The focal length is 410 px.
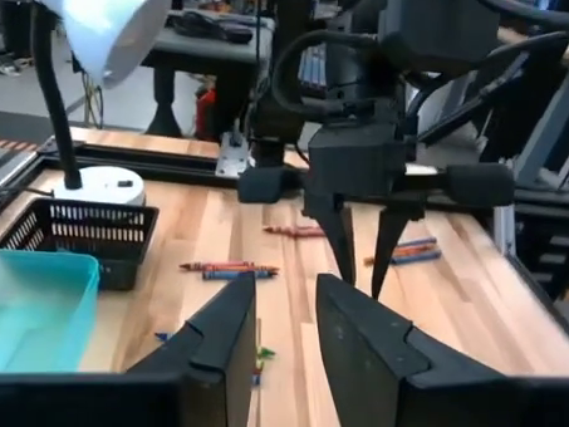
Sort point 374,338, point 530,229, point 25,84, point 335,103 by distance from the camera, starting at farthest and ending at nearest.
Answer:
point 25,84 > point 530,229 > point 335,103 > point 374,338

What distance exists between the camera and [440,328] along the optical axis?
477 millimetres

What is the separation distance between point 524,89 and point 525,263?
32.0cm

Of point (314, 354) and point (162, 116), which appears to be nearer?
point (314, 354)

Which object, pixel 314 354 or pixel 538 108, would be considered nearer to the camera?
pixel 314 354

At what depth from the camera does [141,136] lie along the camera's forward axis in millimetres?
784

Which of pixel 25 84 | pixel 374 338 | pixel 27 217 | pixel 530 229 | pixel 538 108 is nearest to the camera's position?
pixel 374 338

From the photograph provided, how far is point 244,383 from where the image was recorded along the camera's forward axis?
2.67 inches

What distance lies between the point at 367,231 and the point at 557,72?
0.338 metres

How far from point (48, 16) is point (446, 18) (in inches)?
16.81

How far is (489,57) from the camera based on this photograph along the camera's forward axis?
0.221m

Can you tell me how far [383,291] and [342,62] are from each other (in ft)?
1.049

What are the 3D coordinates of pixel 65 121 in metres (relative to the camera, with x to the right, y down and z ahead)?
(-0.284, -0.120, 0.506)

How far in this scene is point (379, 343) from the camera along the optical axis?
6.9 cm

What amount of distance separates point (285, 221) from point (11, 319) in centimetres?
37.1

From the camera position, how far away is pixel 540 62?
583 millimetres

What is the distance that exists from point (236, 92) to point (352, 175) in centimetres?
73.9

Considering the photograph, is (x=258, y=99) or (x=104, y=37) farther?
(x=258, y=99)

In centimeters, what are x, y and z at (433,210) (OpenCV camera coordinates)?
(25.3, -0.5, 71.5)

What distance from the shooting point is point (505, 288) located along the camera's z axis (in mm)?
559

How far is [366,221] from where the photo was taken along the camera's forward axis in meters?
0.648

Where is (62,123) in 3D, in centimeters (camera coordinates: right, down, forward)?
(-28.7, -11.6, 50.3)

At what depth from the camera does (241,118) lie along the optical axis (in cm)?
92.1
